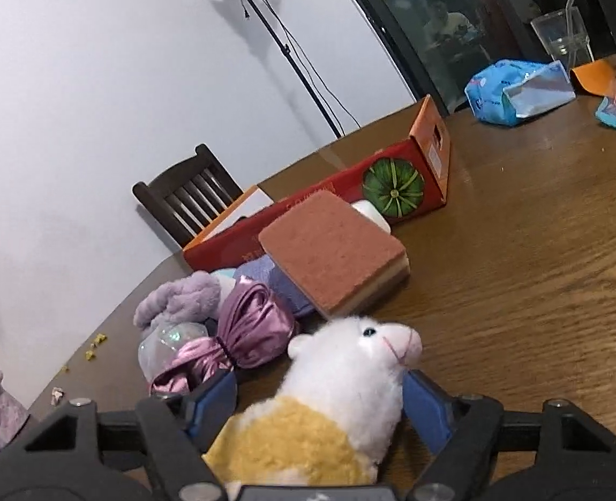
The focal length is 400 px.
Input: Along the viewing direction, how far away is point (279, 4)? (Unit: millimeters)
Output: 1754
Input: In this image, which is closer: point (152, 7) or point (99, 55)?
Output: point (99, 55)
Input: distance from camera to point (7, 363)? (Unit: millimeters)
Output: 692
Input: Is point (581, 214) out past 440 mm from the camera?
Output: no
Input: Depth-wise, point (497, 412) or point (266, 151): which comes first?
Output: point (497, 412)
